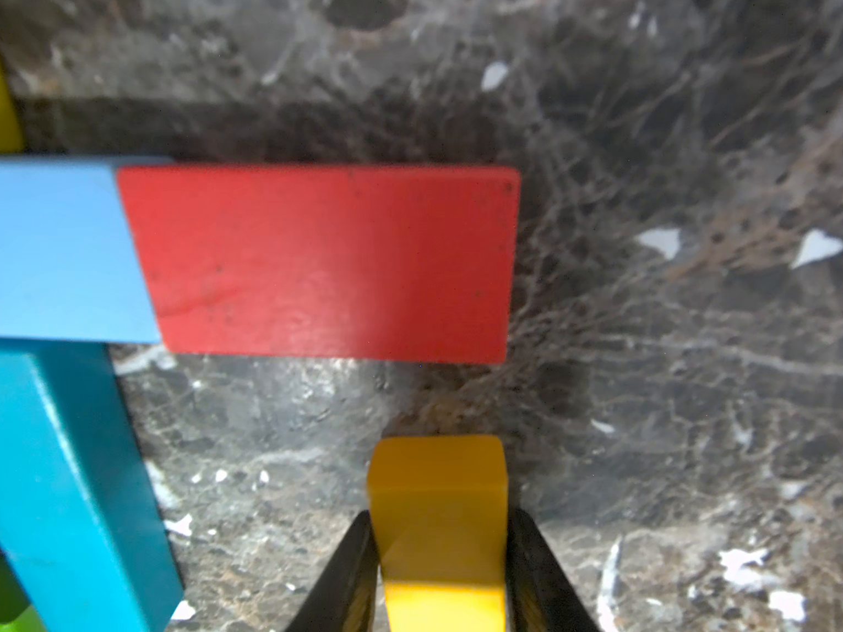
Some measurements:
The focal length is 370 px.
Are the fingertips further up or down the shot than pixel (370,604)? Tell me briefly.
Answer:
In the shot, the fingertips appear further up.
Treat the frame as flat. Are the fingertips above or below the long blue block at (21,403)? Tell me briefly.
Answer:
The fingertips appear below the long blue block at (21,403) in the frame.
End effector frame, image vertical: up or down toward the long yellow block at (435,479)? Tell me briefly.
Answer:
Up, in the camera frame.
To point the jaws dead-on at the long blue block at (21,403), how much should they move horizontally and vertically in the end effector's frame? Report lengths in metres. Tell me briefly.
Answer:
0.082 m left and 0.040 m up, roughly.
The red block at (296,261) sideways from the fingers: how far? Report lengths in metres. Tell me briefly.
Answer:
It's 0.023 m left.
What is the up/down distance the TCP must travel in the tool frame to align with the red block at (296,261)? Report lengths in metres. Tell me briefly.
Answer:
Move 0.068 m up.
